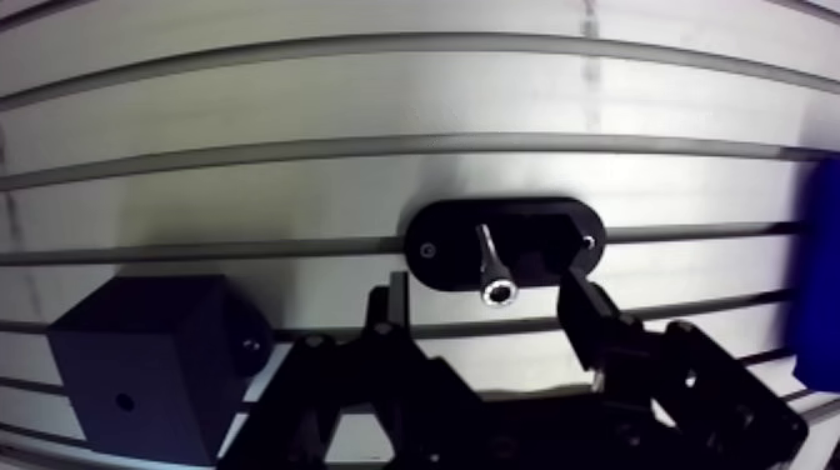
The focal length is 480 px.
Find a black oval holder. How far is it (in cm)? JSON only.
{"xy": [438, 238], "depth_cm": 23.1}
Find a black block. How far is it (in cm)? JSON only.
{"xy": [138, 364], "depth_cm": 18.2}
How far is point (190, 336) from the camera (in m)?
0.19
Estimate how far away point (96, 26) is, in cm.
20.2
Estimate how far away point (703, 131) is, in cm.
22.6
